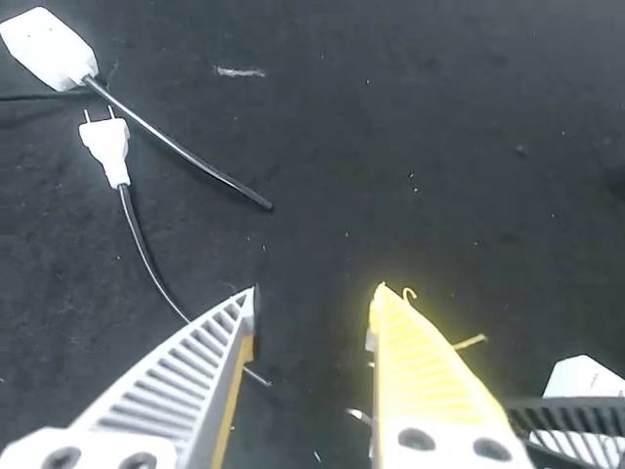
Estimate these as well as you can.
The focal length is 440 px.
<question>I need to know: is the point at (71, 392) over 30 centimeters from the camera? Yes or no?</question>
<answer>No</answer>
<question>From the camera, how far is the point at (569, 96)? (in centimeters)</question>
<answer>31.1 centimeters</answer>
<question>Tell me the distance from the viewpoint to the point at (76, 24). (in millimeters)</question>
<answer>282 millimeters</answer>
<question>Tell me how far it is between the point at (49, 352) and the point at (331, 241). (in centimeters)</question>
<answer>13.7 centimeters</answer>
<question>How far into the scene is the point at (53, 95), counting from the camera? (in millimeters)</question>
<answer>247 millimeters</answer>
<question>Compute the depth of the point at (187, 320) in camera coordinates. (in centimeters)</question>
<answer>19.7 centimeters</answer>
